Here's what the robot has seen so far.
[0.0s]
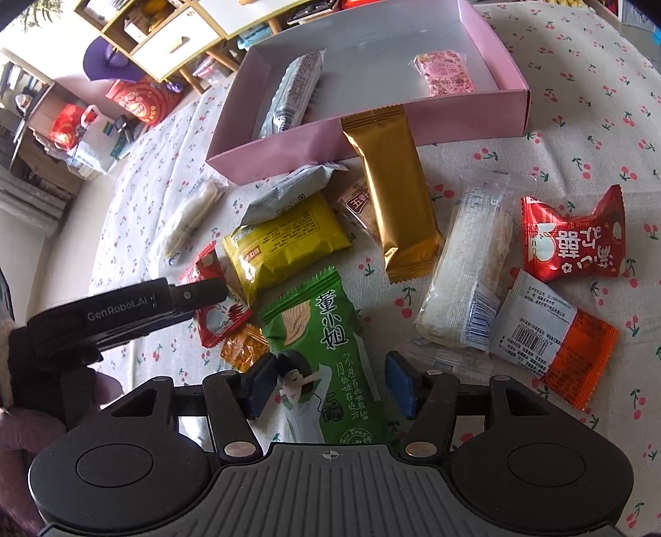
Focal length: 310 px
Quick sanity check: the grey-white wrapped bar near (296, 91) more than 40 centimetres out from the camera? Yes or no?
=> No.
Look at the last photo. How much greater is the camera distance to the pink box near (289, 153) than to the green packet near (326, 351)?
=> Approximately 9.6 centimetres.
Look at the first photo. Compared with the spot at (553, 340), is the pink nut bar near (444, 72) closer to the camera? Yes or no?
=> No.
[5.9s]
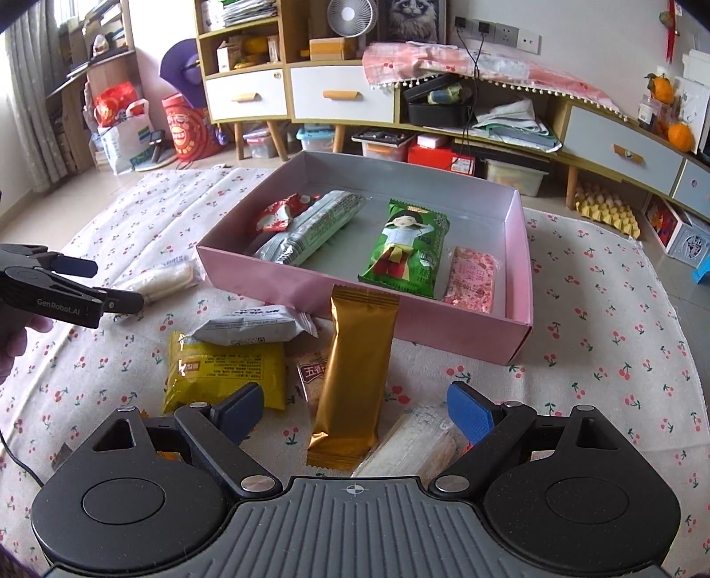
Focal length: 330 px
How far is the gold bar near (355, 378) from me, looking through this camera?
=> Approximately 17.6 centimetres.
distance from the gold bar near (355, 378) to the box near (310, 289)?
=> Approximately 7.6 centimetres.
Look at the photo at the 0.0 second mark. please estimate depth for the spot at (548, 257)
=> Approximately 13.5 centimetres.
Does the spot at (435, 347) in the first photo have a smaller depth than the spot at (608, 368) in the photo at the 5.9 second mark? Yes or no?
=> Yes.
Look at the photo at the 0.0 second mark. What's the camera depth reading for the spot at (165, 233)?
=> Approximately 27.2 centimetres.
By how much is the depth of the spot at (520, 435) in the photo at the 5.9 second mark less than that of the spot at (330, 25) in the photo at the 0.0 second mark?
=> 18.1 centimetres.
